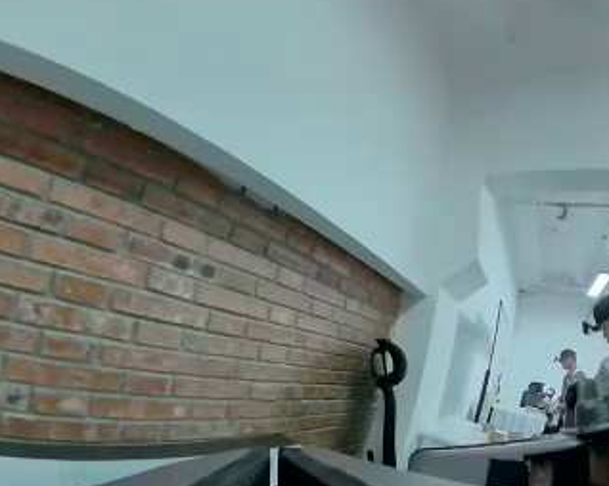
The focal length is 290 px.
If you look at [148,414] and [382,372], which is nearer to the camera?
[148,414]

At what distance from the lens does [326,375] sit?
96.9cm

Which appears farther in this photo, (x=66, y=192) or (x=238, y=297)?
(x=238, y=297)

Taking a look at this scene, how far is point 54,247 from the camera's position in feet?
1.39

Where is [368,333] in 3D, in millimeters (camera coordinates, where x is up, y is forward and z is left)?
(-378, 1177, -279)

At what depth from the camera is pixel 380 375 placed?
97.1 centimetres

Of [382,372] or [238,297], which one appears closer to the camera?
[238,297]

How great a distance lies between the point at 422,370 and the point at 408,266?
477 millimetres

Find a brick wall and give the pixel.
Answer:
(0, 259)

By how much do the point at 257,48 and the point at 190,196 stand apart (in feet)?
1.25

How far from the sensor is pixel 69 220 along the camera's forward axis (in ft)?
1.47

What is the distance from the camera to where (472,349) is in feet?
7.42

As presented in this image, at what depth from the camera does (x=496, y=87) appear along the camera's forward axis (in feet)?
5.20

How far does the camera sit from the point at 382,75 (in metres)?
1.07

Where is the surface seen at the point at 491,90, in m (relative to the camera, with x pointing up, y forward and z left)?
(0.964, 1.602, -1.131)

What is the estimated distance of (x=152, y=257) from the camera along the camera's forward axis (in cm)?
56.5

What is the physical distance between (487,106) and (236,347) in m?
1.90

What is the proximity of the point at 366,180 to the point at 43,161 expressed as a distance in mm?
842
